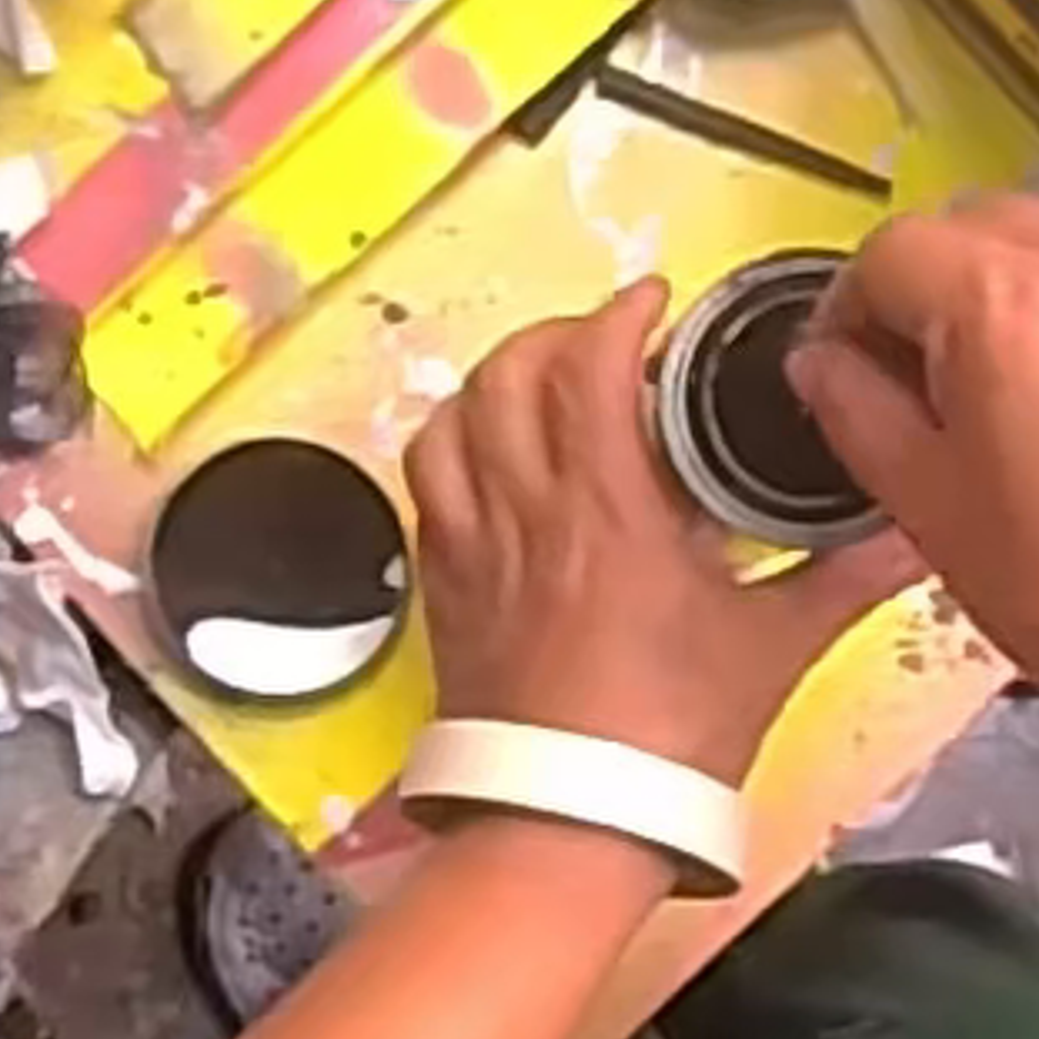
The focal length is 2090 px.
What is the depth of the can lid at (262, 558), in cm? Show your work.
Edges: (277, 437), (277, 710)
Real span ≈ 8.2 cm
Span in pixels = 710 - 437 = 273 px
Depth = focal length * real span / span in pixels = 2090 * 8.2 / 273 = 62.8 cm
